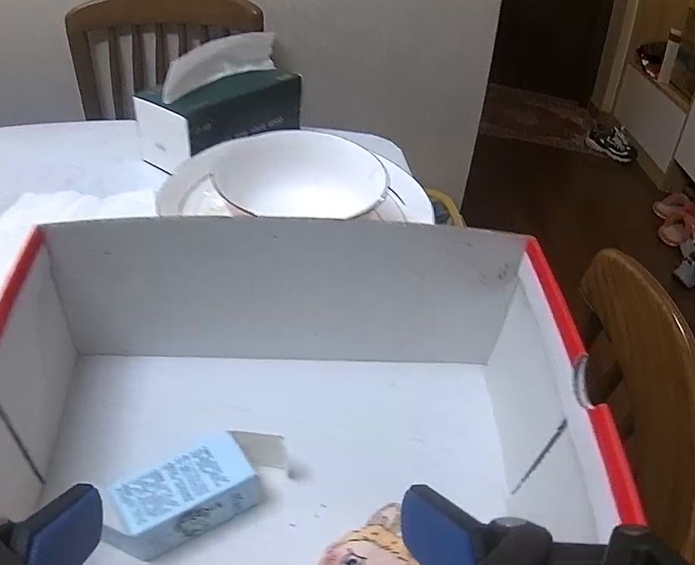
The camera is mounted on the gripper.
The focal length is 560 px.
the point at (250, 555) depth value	26.2 centimetres
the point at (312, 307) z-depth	33.6 centimetres
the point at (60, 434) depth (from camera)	29.9 centimetres
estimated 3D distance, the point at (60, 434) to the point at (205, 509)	11.3 centimetres
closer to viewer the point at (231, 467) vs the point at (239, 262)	the point at (231, 467)
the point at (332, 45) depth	118.7 centimetres
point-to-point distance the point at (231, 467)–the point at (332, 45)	111.0 centimetres
